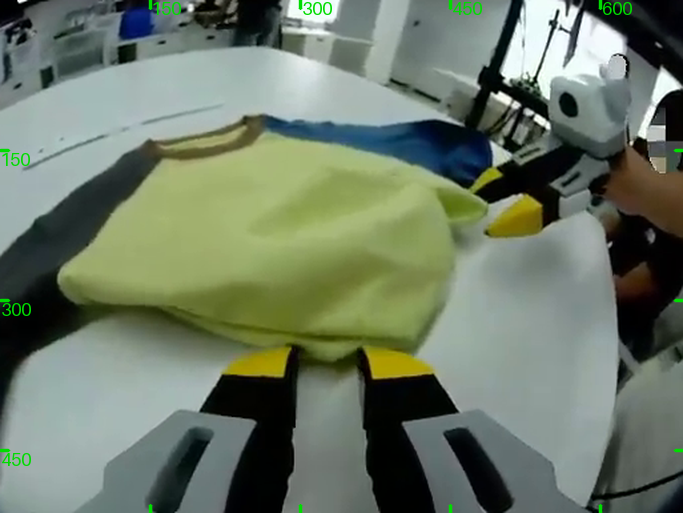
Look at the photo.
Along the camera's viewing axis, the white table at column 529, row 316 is 181 millimeters out.
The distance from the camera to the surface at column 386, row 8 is 2775 millimeters.
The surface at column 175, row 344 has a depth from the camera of 116 millimeters.
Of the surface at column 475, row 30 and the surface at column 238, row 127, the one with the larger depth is the surface at column 475, row 30.
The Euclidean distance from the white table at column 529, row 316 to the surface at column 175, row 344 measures 234 millimeters.
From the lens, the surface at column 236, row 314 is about 114 millimeters away.
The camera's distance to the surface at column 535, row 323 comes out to 178 millimeters.
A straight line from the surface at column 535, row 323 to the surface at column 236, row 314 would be 208 millimeters long.
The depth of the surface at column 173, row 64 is 484 millimeters.
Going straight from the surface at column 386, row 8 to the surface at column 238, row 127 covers 4184 millimeters.
